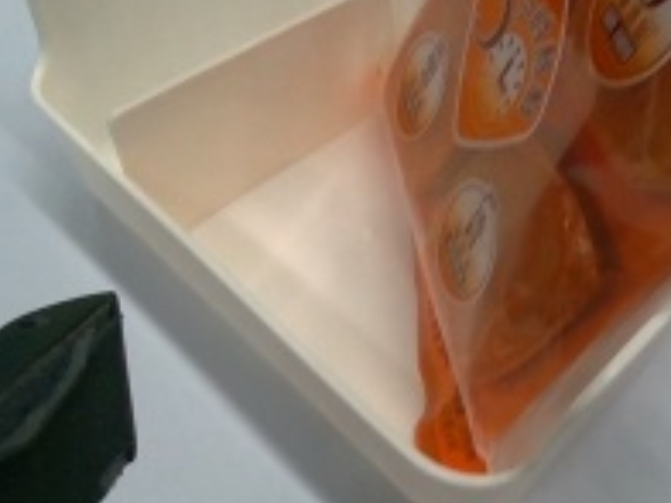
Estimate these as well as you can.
(1) The bag at pixel column 617, row 124 or the tray at pixel column 190, row 22, farther from camera?
Solution: The tray.
(2) Which of point column 378, row 29 or point column 196, row 443 is the shorter distance from the camera?
Solution: Point column 196, row 443.
(3) Point column 145, row 234 is how far from the camera?
Solution: 0.266 m.
(4) how far away is point column 491, row 381 from the camera in this shot
Solution: 0.198 m.
(5) Does point column 142, row 347 or point column 25, row 487 sit farther from the camera?
Solution: Point column 142, row 347.
(6) Point column 145, row 100 is how far from the camera?
Solution: 0.248 m.
